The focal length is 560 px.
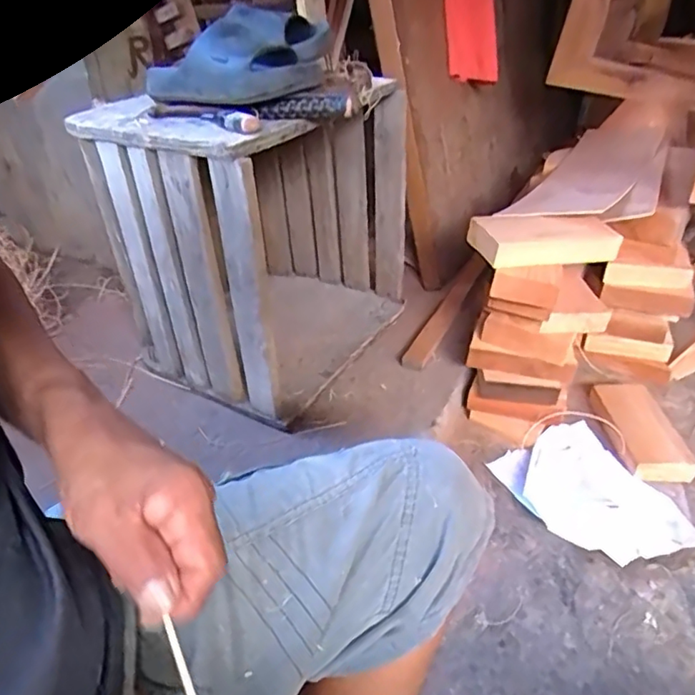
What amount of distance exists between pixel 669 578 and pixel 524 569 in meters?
0.199

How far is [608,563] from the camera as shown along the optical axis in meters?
0.810

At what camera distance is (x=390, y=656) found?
0.436 metres

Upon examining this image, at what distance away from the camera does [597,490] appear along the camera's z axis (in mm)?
892

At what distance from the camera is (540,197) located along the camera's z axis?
1213 millimetres

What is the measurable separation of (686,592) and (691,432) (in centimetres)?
34.9

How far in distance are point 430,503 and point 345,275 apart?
0.849 metres

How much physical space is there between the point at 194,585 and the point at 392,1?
1.121 m

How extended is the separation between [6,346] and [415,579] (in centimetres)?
31.8

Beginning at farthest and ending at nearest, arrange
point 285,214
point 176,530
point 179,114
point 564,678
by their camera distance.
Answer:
1. point 285,214
2. point 179,114
3. point 564,678
4. point 176,530

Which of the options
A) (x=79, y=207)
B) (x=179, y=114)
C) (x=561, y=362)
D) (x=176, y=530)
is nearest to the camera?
(x=176, y=530)

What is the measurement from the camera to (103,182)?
848mm

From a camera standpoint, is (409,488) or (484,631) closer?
(409,488)

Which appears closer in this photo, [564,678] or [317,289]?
[564,678]

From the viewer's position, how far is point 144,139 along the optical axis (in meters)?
0.737

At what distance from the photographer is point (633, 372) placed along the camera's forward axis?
115.8 cm

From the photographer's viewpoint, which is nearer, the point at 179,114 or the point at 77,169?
the point at 179,114

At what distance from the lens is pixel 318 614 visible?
0.383 meters

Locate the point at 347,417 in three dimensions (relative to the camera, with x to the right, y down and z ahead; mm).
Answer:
(-1, 116, 923)

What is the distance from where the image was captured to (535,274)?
33.12 inches

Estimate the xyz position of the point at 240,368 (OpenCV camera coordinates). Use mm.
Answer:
(-175, 35, 918)

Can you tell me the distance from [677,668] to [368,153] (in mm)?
914

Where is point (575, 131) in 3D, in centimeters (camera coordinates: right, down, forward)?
(94.2, -88.9, 230.8)
